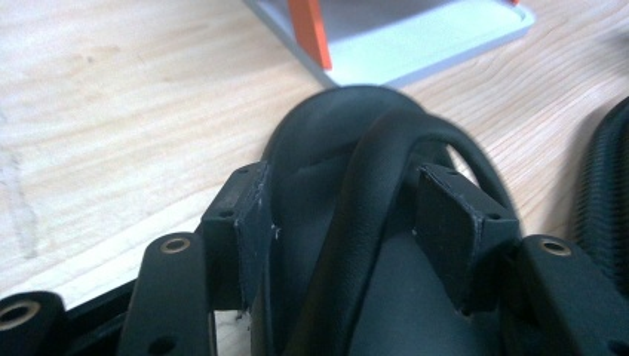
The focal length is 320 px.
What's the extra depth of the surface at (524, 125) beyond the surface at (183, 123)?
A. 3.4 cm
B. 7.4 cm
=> A
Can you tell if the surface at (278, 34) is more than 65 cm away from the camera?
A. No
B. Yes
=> A
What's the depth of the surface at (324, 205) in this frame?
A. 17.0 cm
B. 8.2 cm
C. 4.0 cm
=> A
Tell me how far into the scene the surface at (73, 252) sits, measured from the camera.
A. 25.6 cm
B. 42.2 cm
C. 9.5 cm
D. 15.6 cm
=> D
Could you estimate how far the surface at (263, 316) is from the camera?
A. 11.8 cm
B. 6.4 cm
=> A
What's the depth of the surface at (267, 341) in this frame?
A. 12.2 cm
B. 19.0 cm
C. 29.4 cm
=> A
